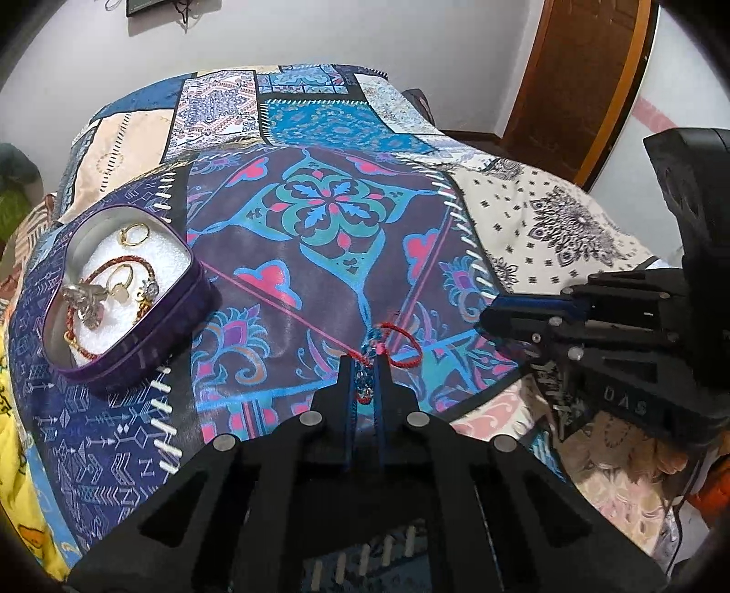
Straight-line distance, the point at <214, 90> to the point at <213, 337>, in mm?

584 mm.

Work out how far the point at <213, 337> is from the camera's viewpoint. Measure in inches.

5 in.

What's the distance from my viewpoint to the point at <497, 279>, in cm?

19 cm.

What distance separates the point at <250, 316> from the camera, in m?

0.13 m.

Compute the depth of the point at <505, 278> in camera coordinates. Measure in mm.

188 mm.

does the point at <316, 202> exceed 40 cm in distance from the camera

No.

